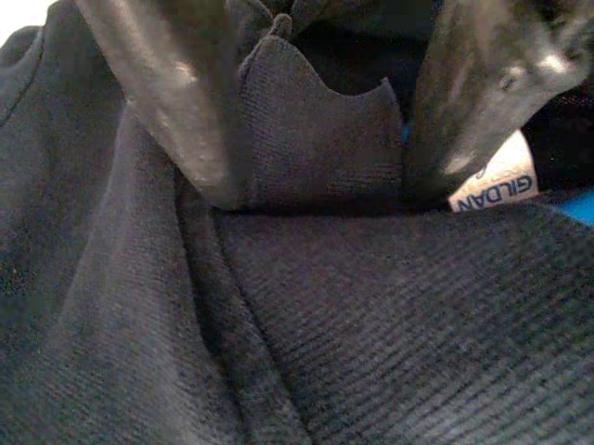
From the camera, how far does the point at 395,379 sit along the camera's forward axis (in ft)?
0.213

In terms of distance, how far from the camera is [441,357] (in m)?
0.065

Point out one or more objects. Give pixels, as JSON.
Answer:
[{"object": "white label", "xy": [497, 186]}]

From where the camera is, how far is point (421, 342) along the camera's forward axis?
67 mm

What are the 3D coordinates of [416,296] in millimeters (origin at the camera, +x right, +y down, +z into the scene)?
(23, 13, 71)

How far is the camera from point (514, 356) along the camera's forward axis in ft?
0.202

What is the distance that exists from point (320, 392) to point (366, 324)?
0.015m

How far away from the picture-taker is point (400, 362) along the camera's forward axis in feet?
0.217

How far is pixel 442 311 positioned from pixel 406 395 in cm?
1.6

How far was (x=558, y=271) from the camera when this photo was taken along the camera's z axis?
2.63 inches

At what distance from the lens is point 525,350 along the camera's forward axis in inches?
2.43

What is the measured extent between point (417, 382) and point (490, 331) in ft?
0.051

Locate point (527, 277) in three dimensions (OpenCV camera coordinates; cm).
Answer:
(4.2, 0.9, 6.7)

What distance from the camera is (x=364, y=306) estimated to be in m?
0.073
